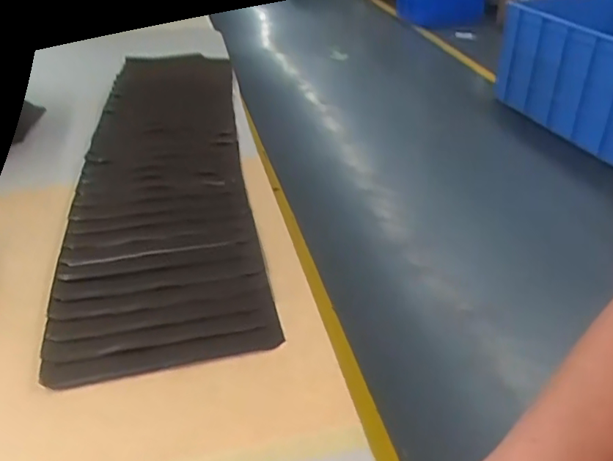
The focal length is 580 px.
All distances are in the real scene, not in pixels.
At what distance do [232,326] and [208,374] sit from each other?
0.047 metres

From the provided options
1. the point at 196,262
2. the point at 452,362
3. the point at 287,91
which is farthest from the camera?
the point at 287,91

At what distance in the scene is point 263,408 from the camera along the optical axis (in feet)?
1.237

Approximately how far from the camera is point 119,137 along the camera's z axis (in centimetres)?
67.5

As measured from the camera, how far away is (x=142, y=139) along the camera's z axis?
679mm

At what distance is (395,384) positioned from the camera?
1540 millimetres

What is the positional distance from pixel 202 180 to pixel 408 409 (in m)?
1.111

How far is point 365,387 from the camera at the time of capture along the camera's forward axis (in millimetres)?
1309

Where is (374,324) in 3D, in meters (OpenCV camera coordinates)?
(0.194, 0.270, 1.645)

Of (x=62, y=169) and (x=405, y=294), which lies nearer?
(x=62, y=169)

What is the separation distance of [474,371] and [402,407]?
210 millimetres

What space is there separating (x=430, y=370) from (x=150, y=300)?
1.207 metres

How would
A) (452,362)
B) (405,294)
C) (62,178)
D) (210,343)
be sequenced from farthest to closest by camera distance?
1. (405,294)
2. (452,362)
3. (62,178)
4. (210,343)

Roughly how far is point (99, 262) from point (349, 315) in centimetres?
120.8

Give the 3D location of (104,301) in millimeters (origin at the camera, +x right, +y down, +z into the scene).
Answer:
(-161, 57, 459)

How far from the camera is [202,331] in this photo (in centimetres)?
43.3

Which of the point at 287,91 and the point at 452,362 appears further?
the point at 287,91

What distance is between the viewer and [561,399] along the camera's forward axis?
1.059 feet

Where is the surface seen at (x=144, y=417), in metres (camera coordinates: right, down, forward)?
(-0.105, 0.120, 0.371)

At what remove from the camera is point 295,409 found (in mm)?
376

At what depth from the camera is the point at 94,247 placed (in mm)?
513

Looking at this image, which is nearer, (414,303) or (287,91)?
(414,303)

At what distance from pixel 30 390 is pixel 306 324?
0.195 m
